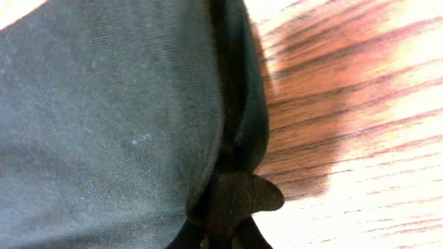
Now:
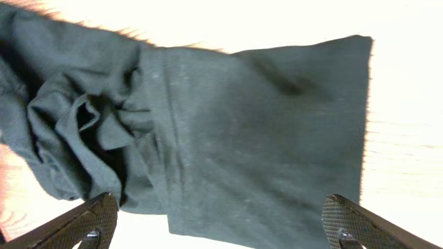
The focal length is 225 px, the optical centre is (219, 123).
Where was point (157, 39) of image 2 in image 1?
out of view
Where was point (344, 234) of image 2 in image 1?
on the gripper
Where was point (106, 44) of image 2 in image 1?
out of view
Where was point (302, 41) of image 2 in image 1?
out of view
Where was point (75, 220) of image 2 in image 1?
on the gripper
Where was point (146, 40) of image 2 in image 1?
out of view
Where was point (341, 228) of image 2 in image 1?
on the gripper
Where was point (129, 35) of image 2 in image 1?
out of view
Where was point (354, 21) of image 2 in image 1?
out of view
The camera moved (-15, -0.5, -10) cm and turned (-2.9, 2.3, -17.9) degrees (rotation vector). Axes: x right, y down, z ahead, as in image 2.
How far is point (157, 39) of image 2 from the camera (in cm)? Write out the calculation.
In image 1: out of view, so can't triangulate
Depth by eye ≈ 22.0 cm
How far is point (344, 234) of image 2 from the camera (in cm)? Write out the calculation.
In image 1: it moves with the camera, so can't triangulate
Depth by eye ≈ 8.1 cm
